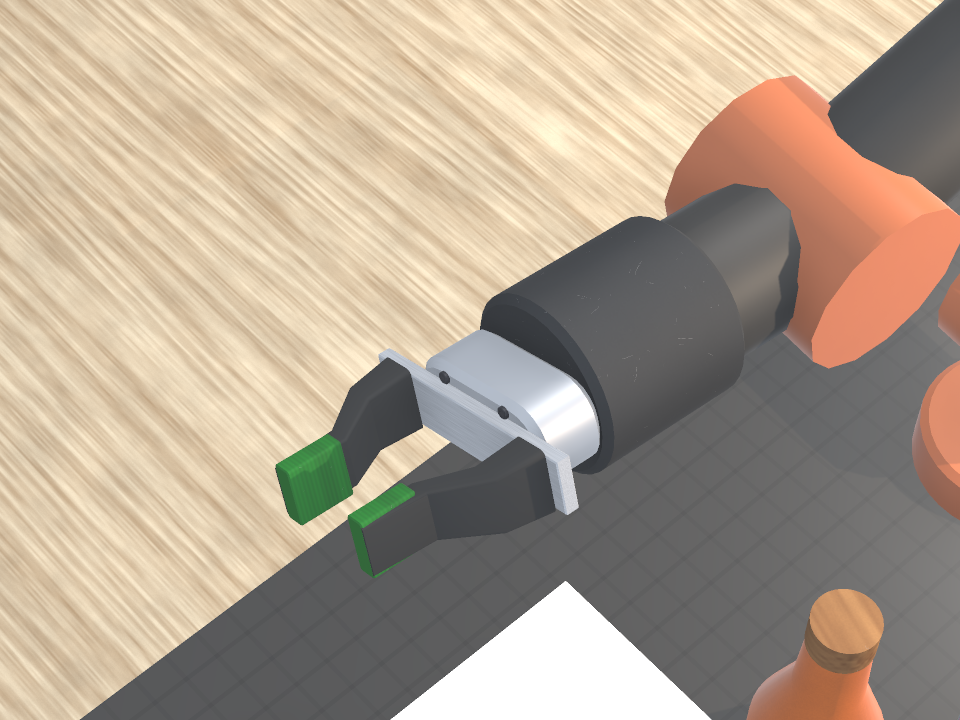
Query: Between the spot at pixel (940, 491) and the spot at pixel (767, 38), which is nearer the lens? Format: JSON
Result: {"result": "spot at pixel (940, 491)"}
Query: Would you say the spot at pixel (505, 413) lies more than 400 millimetres from where the camera is? Format: JSON
Result: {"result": true}
Query: Could you estimate how far the spot at pixel (919, 476) is from the camera (mm)? Format: JSON
Result: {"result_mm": 1218}
